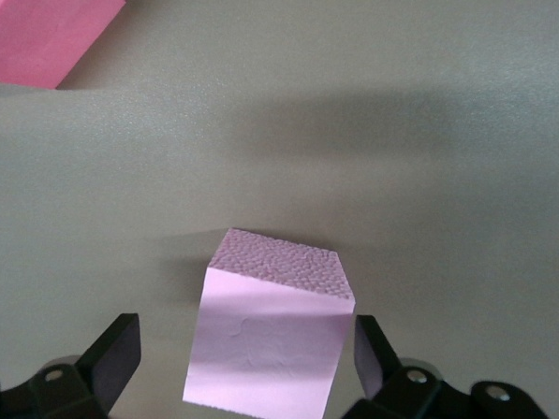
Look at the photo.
Measured against the claw, the pink block seen at (272, 340) lies right.
